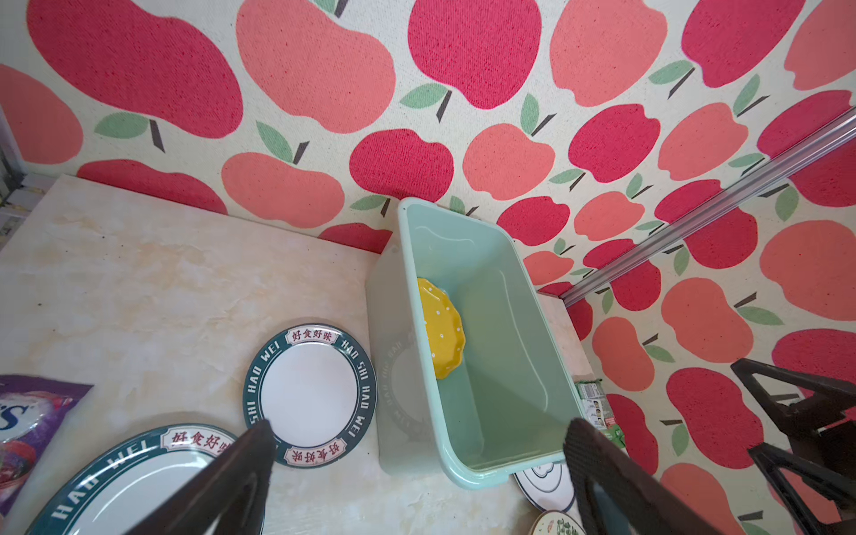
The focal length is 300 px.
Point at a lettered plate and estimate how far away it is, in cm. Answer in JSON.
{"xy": [310, 387], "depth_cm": 43.0}
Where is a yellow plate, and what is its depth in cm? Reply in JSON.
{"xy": [444, 326], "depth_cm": 60.6}
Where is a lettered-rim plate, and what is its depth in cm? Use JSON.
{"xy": [316, 455], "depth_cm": 38.3}
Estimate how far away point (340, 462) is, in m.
0.402
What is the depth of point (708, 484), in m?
0.643
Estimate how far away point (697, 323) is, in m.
0.708
